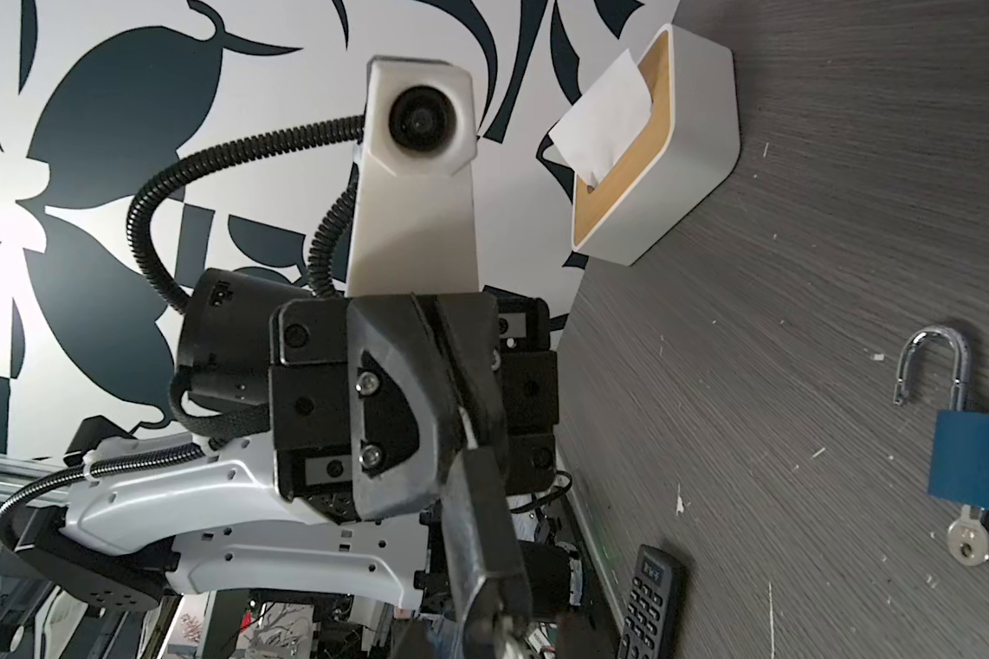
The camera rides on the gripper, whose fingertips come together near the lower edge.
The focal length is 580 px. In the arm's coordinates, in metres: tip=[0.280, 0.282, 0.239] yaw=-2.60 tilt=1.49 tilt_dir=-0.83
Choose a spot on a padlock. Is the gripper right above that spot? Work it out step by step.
Padlock: at (987, 450)
Where the gripper would land: (519, 652)
Offset right in the picture ≈ -0.007 m (measured parallel to the ground, though from here the point appears right of the landing spot)
Offset up in the picture ≈ 0.100 m
Picture right, in the arm's axes = (cos(yaw), sin(yaw)) = (cos(-2.60), sin(-2.60)) = (-0.857, -0.516)
Picture up, in the arm's axes = (-sin(yaw), cos(yaw)) = (0.516, -0.857)
Move = offset right × picture right + offset up × picture up = -0.007 × (-0.857, -0.516) + 0.100 × (0.516, -0.857) = (0.058, -0.082) m
Target = tip + move = (0.280, 0.282) + (0.058, -0.082) = (0.338, 0.200) m
Distance to move = √(0.058² + (-0.082)²) = 0.100 m
Lined up (within 0.02 m)? 0.100 ≥ 0.02, so no
